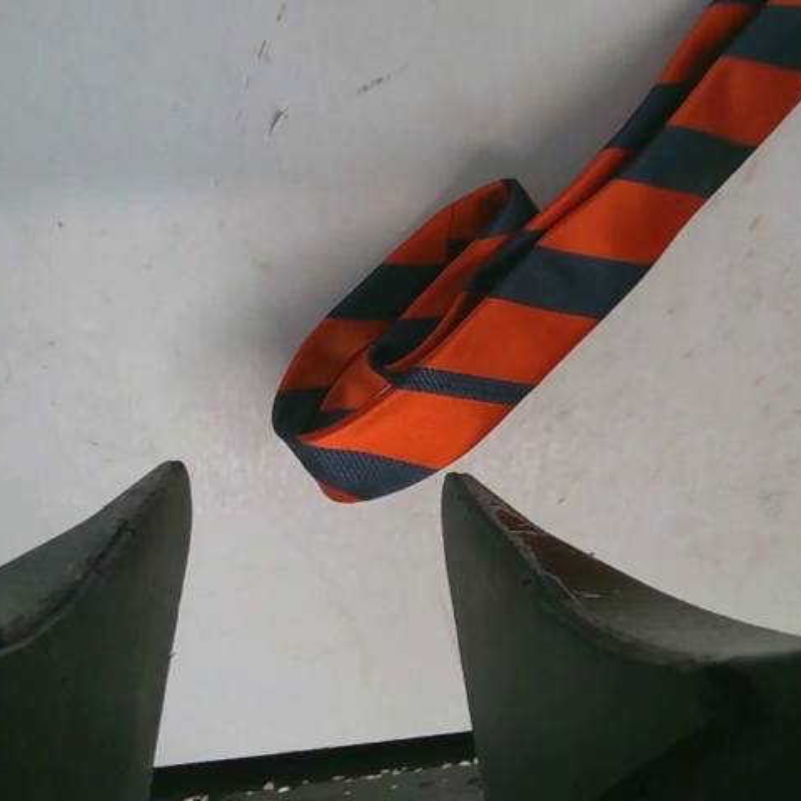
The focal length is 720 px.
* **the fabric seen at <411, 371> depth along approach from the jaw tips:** 57 millimetres.
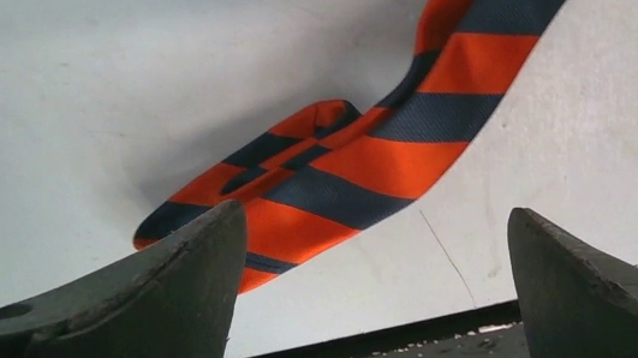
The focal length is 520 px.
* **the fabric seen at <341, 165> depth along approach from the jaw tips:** 43 millimetres.
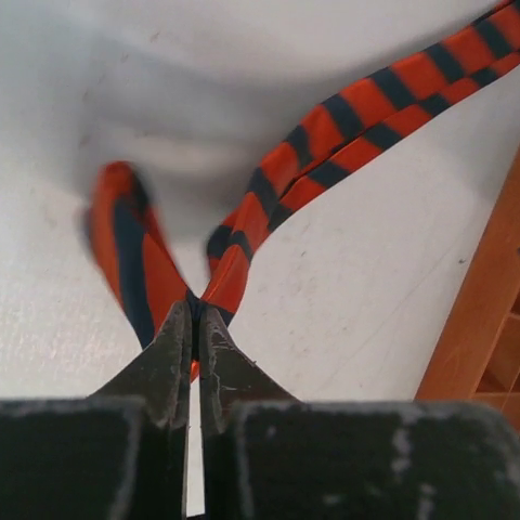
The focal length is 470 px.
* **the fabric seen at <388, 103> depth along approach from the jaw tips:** 207 millimetres.
